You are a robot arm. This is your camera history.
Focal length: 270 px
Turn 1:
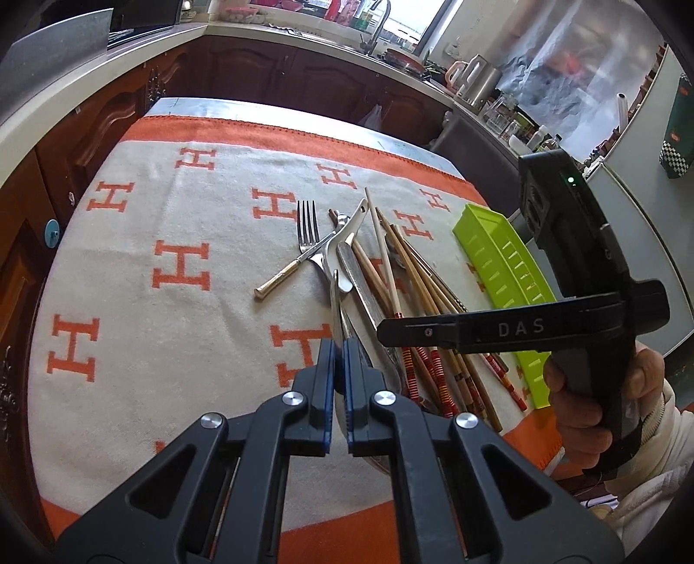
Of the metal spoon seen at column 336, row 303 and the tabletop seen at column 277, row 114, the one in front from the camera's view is the metal spoon.
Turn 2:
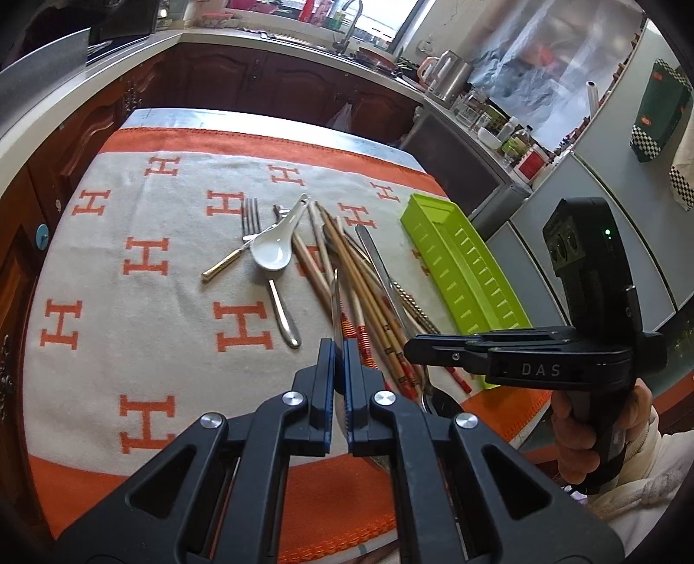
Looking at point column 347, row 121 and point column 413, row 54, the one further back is point column 413, row 54.
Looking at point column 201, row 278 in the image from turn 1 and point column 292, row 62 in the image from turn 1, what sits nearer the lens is point column 201, row 278 in the image from turn 1.
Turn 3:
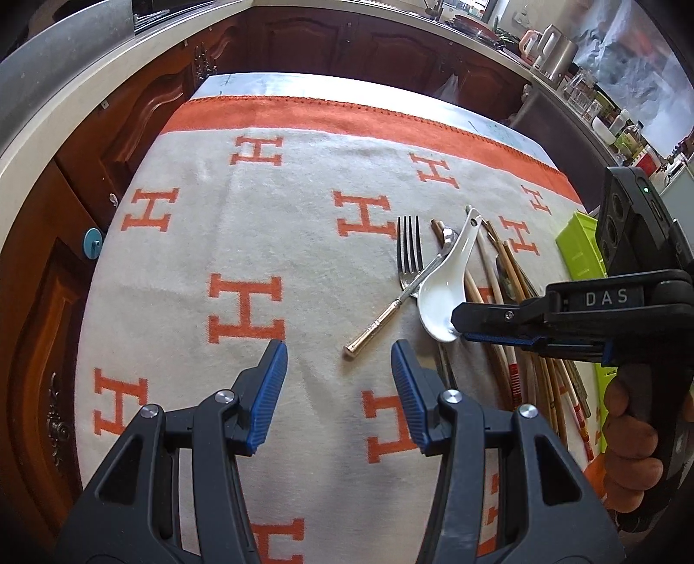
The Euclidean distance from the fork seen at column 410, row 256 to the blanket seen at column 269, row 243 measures 4 inches.
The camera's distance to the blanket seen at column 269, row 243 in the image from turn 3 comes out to 7 inches.
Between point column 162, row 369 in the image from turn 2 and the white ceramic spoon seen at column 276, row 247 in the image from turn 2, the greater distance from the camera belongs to the white ceramic spoon seen at column 276, row 247 in the image from turn 2.
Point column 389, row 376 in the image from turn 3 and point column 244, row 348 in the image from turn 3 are 3 inches apart.
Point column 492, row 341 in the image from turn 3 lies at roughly 5 inches from the camera.
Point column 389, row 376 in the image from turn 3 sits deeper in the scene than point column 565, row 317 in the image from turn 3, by 3 inches.
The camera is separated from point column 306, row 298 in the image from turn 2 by 10 inches.
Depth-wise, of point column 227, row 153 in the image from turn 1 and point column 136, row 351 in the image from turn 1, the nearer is point column 136, row 351 in the image from turn 1.
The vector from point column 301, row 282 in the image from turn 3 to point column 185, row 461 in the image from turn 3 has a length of 5 inches.
